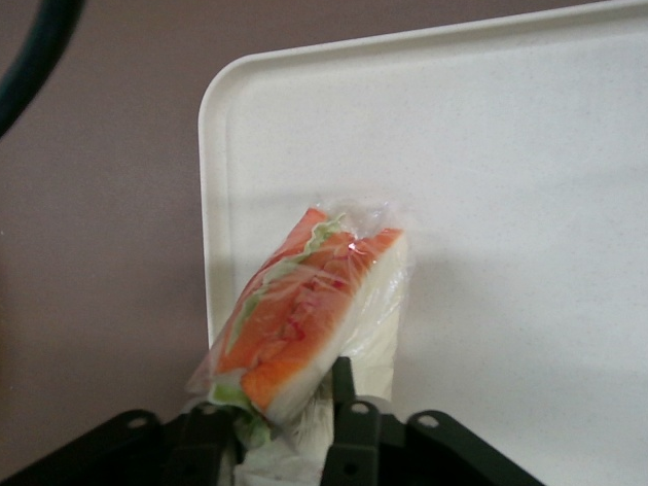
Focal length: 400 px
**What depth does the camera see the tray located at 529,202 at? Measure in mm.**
183mm.

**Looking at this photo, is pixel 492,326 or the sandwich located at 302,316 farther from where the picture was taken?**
Pixel 492,326 is further.

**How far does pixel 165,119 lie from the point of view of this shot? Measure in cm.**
The depth is 23.8cm.

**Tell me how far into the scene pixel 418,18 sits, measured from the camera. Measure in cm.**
That's 19.2cm.

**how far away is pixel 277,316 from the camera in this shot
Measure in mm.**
It's about 134mm away.

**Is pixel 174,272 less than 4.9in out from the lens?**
No.

